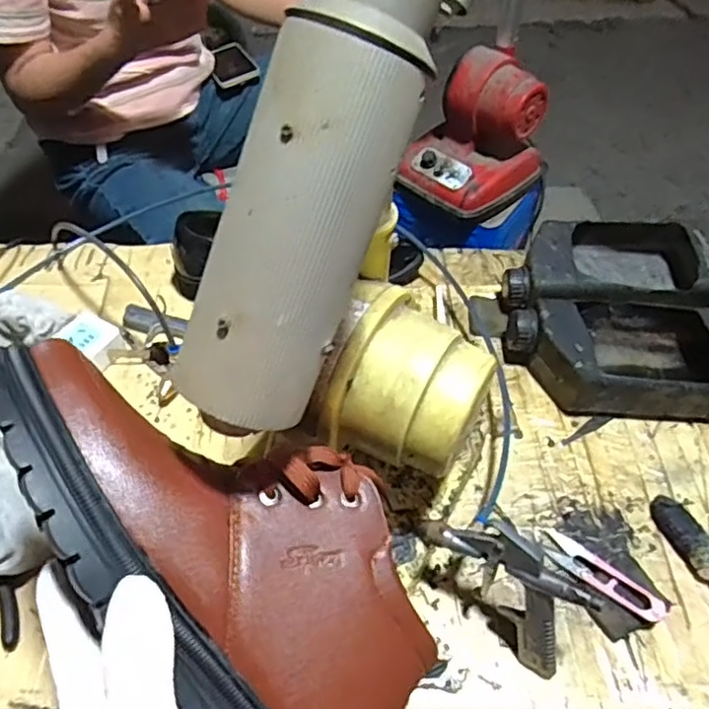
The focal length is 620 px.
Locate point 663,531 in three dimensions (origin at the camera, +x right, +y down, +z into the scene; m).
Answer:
(0.264, 0.152, 0.536)

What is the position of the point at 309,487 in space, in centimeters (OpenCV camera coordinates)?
(-2.3, 6.9, 32.2)

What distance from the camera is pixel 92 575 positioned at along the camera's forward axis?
0.27 meters

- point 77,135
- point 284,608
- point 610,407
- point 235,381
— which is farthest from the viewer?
point 77,135

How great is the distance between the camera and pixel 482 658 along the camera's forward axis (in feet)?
1.54

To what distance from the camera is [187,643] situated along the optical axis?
28.1 cm

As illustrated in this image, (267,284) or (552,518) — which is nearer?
(267,284)

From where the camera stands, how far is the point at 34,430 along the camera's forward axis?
0.28m

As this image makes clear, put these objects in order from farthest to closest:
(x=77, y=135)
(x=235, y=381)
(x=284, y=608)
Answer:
(x=77, y=135), (x=284, y=608), (x=235, y=381)

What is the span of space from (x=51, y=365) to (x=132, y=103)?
0.81m

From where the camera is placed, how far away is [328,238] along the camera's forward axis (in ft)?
0.83

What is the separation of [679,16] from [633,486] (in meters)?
2.38

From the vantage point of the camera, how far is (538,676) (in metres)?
0.46

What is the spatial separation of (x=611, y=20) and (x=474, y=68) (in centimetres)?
193.9

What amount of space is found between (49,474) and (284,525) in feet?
0.37

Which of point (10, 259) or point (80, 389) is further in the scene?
point (10, 259)

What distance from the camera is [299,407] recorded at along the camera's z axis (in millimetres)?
285

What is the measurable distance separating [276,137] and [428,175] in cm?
85.6

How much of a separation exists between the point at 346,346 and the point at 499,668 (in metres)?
0.28

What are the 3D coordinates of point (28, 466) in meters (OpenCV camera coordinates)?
(-0.142, 0.049, 0.271)

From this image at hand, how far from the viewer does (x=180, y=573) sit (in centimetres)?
28.5

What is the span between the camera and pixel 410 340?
1.324ft

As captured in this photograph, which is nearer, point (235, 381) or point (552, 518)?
point (235, 381)
